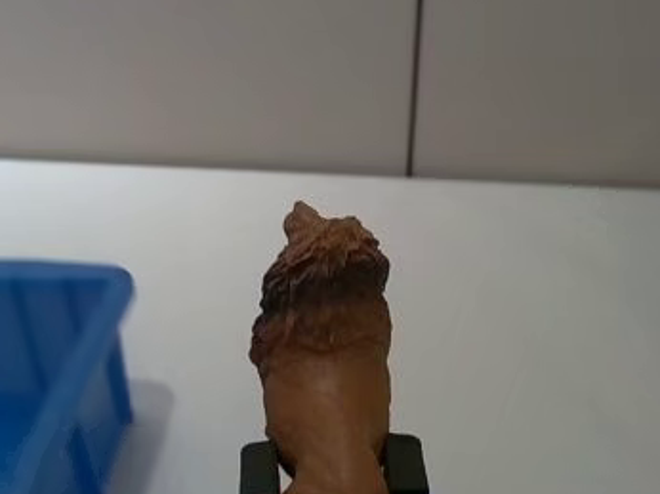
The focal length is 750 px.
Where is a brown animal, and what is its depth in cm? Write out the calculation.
Pixel: (323, 330)
Endpoints: (263, 408), (389, 409)
Apparent span = sqrt((389 - 263)^2 + (409 - 408)^2) = 126 px
True span ≈ 2.8 cm
Distance = focal length * true span / apparent span = 750 * 2.8 / 126 = 16.7 cm
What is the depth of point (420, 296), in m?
0.424
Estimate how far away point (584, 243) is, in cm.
46.6
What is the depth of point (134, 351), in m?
0.388
